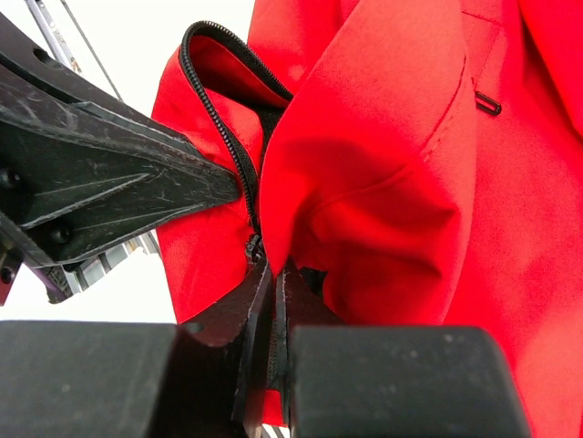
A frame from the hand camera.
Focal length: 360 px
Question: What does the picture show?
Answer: A close-up of dark gripper jaws at a bunched red fabric item with a black zipper, with another black tapered part reaching in from the left.

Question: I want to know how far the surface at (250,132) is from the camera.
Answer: 15.3 cm

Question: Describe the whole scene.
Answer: Bright red fabric with a black zipper fills much of the view, folded and bunched up. Two dark gripper jaws meet at it from the bottom edge, and a scuffed black tapered part touches it from the left. The background at the left is very bright white, with some metallic structures visible.

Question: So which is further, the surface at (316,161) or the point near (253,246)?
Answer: The point near (253,246)

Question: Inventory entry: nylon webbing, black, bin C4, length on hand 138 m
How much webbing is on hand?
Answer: 138 m

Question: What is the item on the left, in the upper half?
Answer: It is a scuffed black mechanical part that tapers to a point, probably another robot gripper's finger.

